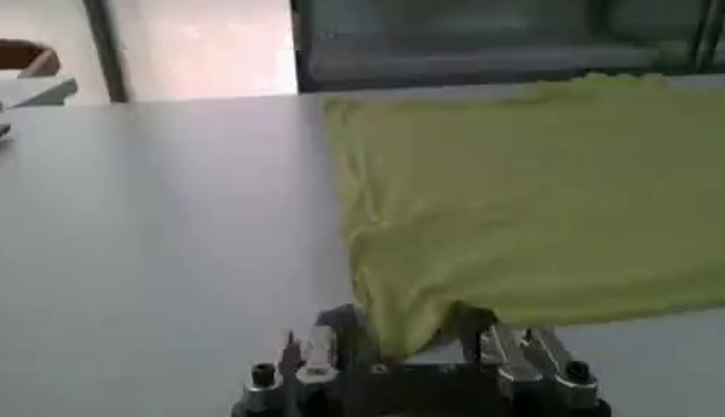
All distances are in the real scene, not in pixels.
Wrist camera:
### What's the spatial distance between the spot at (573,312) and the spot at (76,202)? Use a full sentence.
A straight line from the spot at (573,312) to the spot at (76,202) would be 0.351 m long.

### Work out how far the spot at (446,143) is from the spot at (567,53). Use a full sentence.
Taking depth into account, the spot at (446,143) and the spot at (567,53) are 0.945 m apart.

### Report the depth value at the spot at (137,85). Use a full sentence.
From where the picture was taken, the spot at (137,85) is about 1.743 m away.

